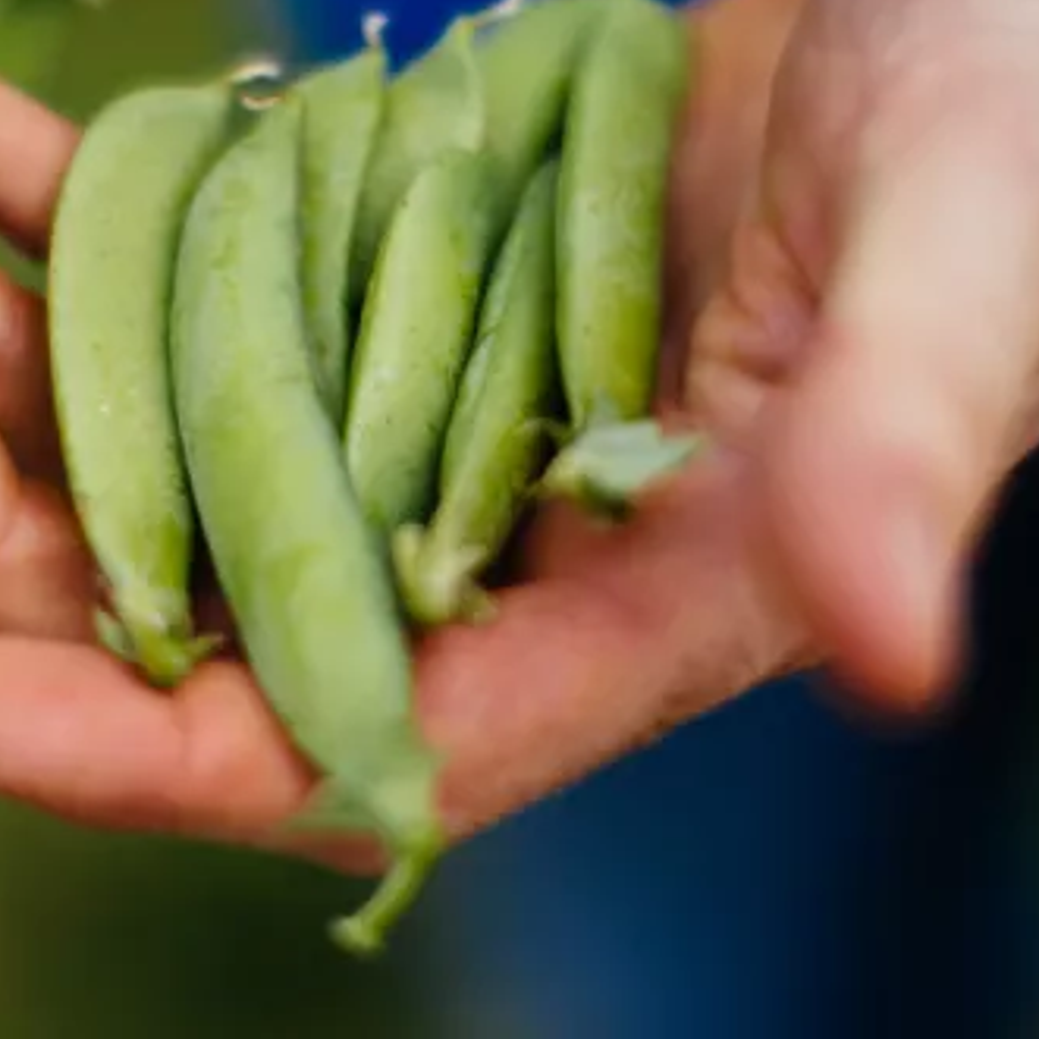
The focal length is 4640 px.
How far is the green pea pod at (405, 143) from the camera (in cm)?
51.7
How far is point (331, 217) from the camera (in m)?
0.507
